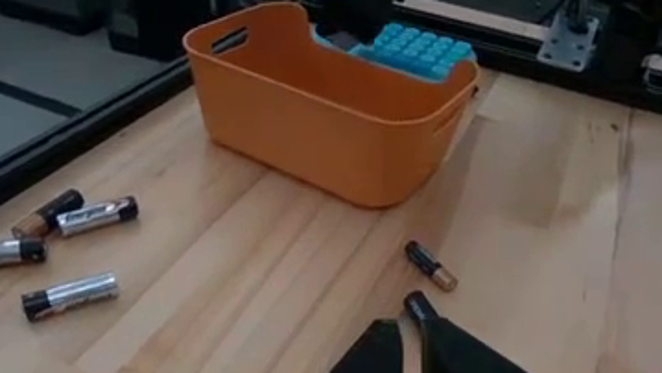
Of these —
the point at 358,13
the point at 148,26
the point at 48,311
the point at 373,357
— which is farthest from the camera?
the point at 148,26

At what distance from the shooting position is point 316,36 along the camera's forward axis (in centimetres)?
57.5

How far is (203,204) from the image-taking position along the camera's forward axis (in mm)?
423

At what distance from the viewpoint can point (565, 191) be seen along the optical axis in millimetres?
475

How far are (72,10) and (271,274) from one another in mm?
2661

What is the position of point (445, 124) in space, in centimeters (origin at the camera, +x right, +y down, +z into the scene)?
(8.2, -4.4, 43.3)

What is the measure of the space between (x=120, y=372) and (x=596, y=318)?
0.914ft

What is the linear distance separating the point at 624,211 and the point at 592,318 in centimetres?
13.4

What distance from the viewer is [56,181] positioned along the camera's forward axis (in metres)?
0.43

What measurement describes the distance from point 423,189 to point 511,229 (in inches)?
2.92

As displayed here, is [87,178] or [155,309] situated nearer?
[155,309]

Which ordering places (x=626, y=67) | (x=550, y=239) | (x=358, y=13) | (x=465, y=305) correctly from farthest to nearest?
1. (x=626, y=67)
2. (x=358, y=13)
3. (x=550, y=239)
4. (x=465, y=305)

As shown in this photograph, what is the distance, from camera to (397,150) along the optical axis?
40.2cm

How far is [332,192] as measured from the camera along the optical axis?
1.446 feet

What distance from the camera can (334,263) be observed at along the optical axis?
0.38 m

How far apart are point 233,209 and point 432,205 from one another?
5.72 inches

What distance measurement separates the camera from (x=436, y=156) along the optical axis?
0.44 m

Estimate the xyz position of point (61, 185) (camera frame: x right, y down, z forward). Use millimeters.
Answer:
(-189, 0, 426)

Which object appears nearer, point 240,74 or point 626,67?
point 240,74

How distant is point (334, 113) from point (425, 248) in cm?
10.8

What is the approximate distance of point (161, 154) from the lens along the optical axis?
47.0cm

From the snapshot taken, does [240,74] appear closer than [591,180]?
Yes

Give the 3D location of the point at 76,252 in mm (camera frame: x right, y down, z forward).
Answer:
(-157, 41, 371)
